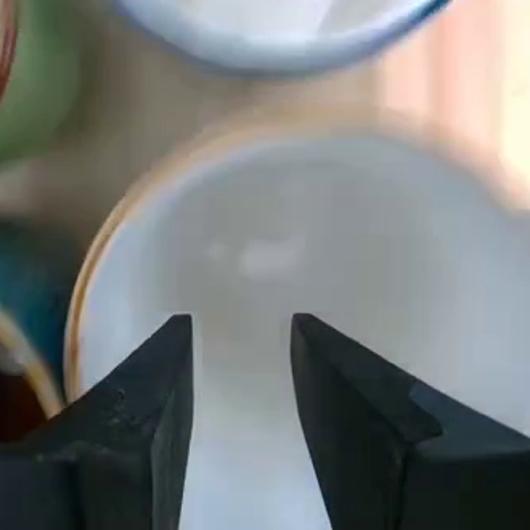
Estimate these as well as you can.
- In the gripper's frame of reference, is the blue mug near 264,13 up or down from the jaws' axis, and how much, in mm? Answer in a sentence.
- The up/down move of the end effector in its own frame that lines it up with the blue mug near 264,13 is 69 millimetres up.
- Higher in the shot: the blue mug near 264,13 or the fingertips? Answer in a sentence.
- The blue mug near 264,13 is higher in the shot.
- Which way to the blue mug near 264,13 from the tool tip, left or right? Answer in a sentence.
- In this image, the blue mug near 264,13 sits on the gripper's right.
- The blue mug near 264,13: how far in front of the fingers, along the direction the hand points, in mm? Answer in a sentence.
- The gripper's remaining advance to be level with the blue mug near 264,13 is 130 millimetres.
